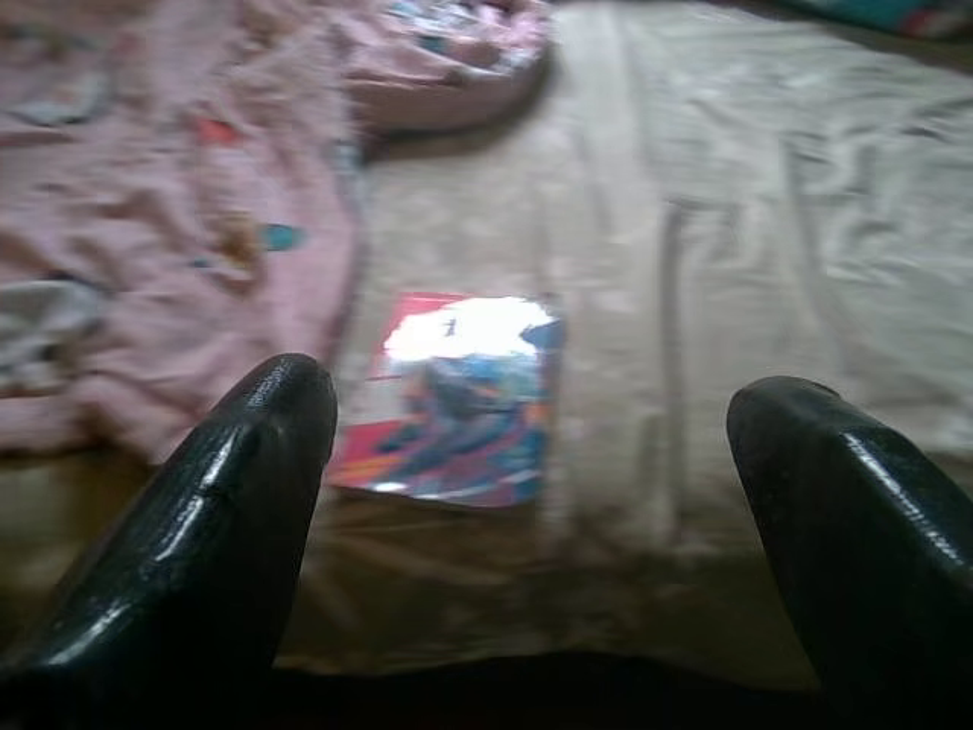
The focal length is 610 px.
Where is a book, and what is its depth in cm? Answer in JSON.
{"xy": [447, 429], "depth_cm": 44.8}
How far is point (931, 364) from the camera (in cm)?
47.0
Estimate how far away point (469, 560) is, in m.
0.416
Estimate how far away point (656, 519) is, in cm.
41.7
